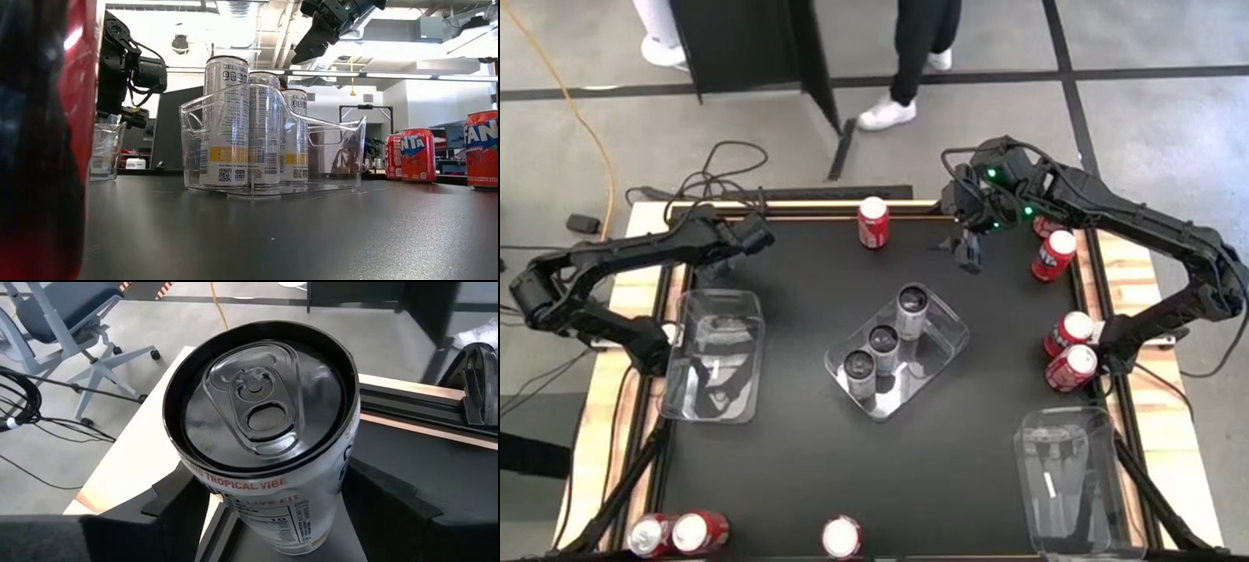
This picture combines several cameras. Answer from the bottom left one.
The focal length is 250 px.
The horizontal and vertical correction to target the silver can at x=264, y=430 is 7 millimeters to the left and 33 millimeters up.
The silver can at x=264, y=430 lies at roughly 63 millimeters from the camera.
